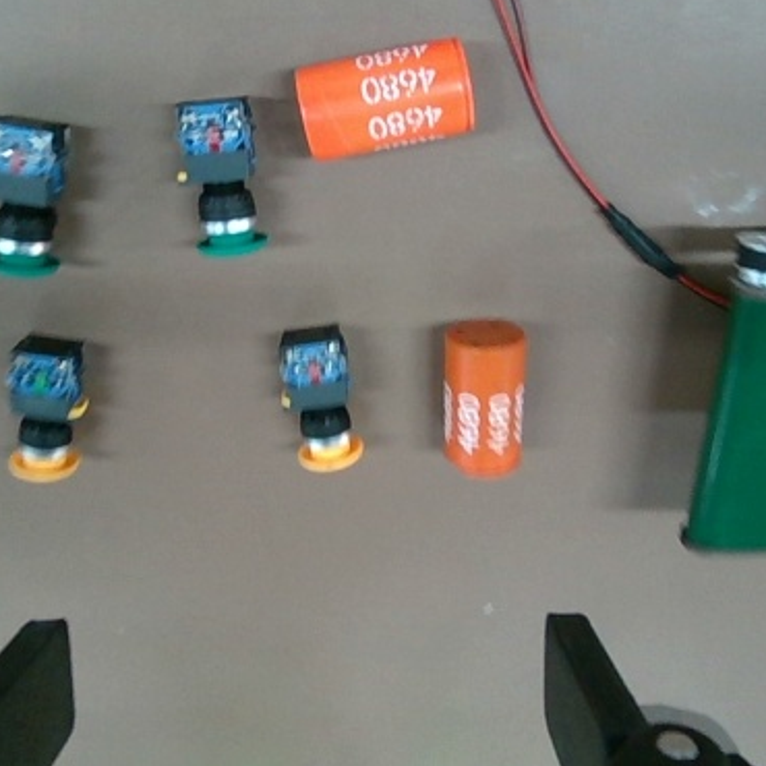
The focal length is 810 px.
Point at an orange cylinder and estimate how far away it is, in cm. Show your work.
Position in the image: (392, 98)
Opposite edges: (300, 115), (471, 82)
Size in pixels = sqrt((471 - 300)^2 + (115 - 82)^2) = 174 px
Real size ≈ 8.1 cm
Distance = focal length * real size / size in pixels = 810 * 8.1 / 174 = 37.7 cm
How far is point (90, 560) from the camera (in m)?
0.523
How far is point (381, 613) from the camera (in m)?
0.548
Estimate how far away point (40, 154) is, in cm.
39.4
